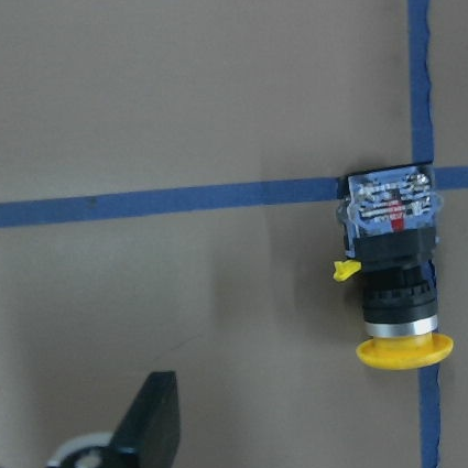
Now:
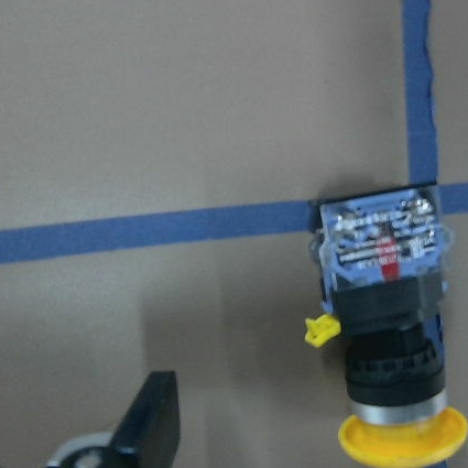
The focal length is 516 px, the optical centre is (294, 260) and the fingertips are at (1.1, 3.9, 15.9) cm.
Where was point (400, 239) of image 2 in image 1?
[405, 202]
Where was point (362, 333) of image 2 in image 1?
[376, 270]
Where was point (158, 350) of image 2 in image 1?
[221, 287]
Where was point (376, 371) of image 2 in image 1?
[386, 298]
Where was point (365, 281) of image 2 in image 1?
[379, 231]
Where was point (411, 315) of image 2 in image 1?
[412, 257]
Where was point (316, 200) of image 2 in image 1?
[343, 176]
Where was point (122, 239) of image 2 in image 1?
[198, 203]
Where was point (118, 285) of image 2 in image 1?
[194, 237]
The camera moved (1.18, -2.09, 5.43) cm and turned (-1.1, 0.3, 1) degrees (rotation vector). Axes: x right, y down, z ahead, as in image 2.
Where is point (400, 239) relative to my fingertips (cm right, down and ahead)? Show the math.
Same point in image 1: (405, 202)
Lens distortion: small
Without the rotation = (405, 202) rotated by (1.1, -0.3, -1) degrees = (401, 190)
Parallax in y = 190 - 239 = -49 px
Pixels from centre = 190 - 260 = -70 px
Depth = (focal length * move down - pixels from centre * move ahead) / parallax = (516 * (-2.09) - (-70) * 5.43) / (-49) = (-1078.44 - (-380.1)) / (-49) = -698.34 / (-49) = 14.3 cm
Right of the camera = (x - centre x) * depth / focal length = (400 - 294) * 14.3 / 516 = 2.9 cm
Down from the camera = (y - centre y) * depth / focal length = (239 - 260) * 14.3 / 516 = -0.6 cm
From the fingertips = (right, down, depth) - fingertips = (2.9, -0.6, 14.3) - (1.1, 3.9, 15.9) = (1.8, -4.5, -1.6) cm
Between the fingers? no
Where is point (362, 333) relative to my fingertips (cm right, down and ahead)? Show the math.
Same point in image 1: (376, 270)
Lens distortion: small
Without the rotation = (376, 270) rotated by (1.1, -0.3, -1) degrees = (373, 259)
Parallax in y = 259 - 333 = -74 px
Pixels from centre = 259 - 260 = -1 px
Depth = (focal length * move down - pixels from centre * move ahead) / parallax = (516 * (-2.09) - (-1) * 5.43) / (-74) = (-1078.44 - (-5.43)) / (-74) = -1073.01 / (-74) = 14.5 cm
Right of the camera = (x - centre x) * depth / focal length = (362 - 294) * 14.5 / 516 = 1.9 cm
Down from the camera = (y - centre y) * depth / focal length = (333 - 260) * 14.5 / 516 = 2.1 cm
From the fingertips = (right, down, depth) - fingertips = (1.9, 2.1, 14.5) - (1.1, 3.9, 15.9) = (0.8, -1.8, -1.4) cm
Between the fingers? no
